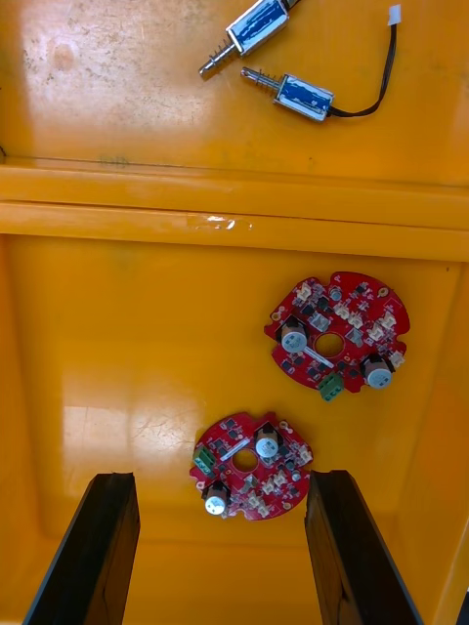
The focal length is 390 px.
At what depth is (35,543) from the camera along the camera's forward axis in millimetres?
320

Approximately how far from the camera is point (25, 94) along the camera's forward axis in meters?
0.221

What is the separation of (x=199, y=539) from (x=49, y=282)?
250 mm

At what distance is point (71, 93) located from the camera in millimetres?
221

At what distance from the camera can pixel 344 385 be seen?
0.273m

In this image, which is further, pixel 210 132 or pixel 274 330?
pixel 274 330

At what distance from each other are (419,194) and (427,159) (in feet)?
0.244

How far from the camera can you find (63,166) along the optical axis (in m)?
0.231

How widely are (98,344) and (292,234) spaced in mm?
163

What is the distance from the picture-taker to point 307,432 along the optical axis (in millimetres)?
293

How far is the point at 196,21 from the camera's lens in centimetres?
20.9

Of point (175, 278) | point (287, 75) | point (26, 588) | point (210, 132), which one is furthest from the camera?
point (26, 588)

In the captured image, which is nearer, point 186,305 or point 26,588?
point 186,305

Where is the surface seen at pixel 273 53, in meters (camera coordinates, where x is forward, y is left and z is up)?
(0.214, -0.027, 0.141)

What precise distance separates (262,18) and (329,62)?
0.045 m

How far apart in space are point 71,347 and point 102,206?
0.132 meters

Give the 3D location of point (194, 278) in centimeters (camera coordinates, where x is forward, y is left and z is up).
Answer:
(25.4, 2.0, 1.6)

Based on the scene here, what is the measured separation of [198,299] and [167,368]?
0.058 meters

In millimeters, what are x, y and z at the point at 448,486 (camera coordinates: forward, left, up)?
(256, -151, -124)

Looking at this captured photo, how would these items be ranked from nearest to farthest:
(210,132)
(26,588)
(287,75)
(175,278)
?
(287,75) < (210,132) < (175,278) < (26,588)

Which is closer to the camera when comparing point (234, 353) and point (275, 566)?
point (234, 353)

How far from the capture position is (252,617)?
0.957ft

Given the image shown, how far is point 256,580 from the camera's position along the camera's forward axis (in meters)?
0.312
